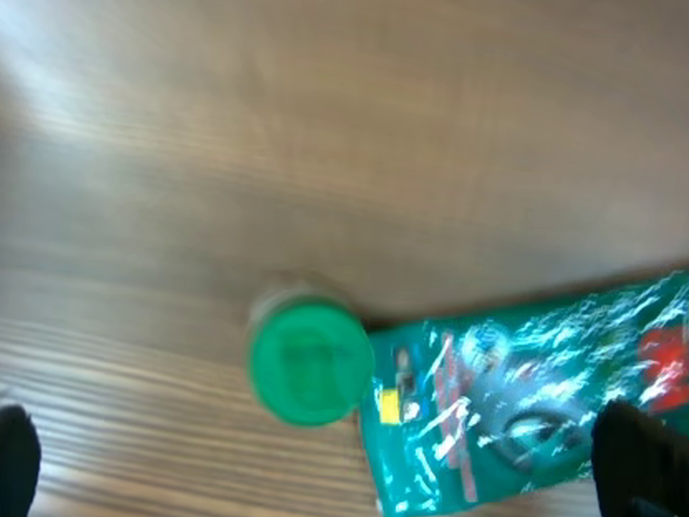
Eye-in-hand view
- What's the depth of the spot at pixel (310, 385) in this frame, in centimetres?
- About 29.1 centimetres.
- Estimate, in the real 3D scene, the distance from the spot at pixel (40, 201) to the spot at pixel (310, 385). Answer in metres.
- Looks like 0.214 metres.
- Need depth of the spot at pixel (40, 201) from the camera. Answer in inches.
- It's roughly 13.4 inches from the lens.
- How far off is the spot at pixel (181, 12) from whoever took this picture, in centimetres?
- That's 34.2 centimetres.
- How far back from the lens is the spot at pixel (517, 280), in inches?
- I'd say 15.5 inches.
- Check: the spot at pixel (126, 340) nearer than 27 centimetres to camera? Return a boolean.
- False
